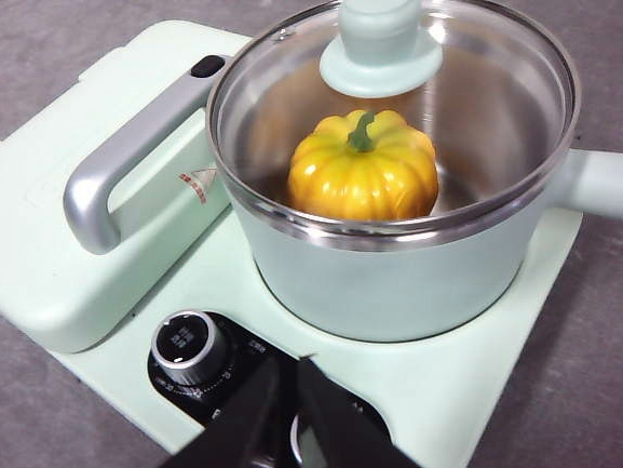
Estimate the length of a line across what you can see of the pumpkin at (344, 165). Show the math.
Physical size ≈ 7.5 cm
Edges: (289, 165), (435, 165)
Apparent size = 435 - 289 = 146 px
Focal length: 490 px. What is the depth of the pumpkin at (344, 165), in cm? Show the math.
Depth = focal length · physical size / apparent size = 490 · 7.5 / 146 = 25.2 cm
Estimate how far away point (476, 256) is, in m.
0.192
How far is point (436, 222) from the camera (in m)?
0.169
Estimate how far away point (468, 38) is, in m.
0.231
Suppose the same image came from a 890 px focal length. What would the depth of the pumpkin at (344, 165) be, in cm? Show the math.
Depth = focal length · physical size / apparent size = 890 · 7.5 / 146 = 45.7 cm
